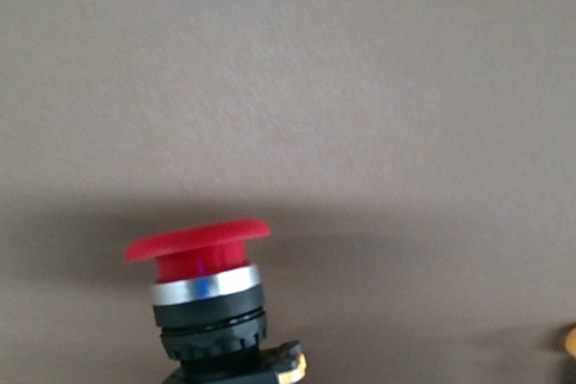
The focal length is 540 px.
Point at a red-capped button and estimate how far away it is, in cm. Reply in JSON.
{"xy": [206, 250], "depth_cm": 13.7}
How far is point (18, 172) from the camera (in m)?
0.176
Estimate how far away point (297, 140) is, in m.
0.181
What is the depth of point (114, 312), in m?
0.185
